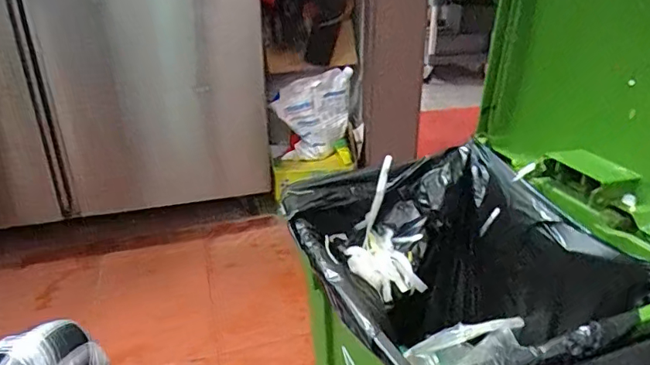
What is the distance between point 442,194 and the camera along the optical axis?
29.00 inches

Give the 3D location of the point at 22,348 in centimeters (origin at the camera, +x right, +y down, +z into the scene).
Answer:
(-33.6, 18.4, 55.5)

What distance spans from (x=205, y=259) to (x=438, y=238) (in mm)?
1054

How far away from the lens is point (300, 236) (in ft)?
1.92

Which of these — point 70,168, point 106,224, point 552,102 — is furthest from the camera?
point 106,224

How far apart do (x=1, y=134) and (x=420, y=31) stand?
127.6cm

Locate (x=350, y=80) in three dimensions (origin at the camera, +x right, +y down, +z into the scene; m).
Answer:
(0.088, -0.347, 1.694)

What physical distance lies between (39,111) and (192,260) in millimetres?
620

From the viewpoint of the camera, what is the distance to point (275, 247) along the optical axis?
1.66m

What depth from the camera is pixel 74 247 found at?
67.72 inches

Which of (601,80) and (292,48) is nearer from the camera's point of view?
(601,80)

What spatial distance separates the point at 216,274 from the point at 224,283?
4.9 cm

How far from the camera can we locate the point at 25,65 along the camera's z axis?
1.21 meters

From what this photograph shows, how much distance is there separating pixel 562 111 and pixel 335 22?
1199 mm

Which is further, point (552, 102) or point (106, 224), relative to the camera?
point (106, 224)

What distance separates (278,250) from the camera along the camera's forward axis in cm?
164.3

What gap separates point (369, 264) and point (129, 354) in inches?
30.64

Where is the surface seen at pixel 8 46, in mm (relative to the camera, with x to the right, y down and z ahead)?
(-730, -313, 1154)

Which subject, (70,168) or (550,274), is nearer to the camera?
(550,274)

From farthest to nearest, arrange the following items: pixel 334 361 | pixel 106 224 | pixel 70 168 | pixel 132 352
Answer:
1. pixel 106 224
2. pixel 70 168
3. pixel 132 352
4. pixel 334 361

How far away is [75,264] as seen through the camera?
1542 mm

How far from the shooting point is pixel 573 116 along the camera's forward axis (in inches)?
27.99

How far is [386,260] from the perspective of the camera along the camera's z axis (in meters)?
0.74
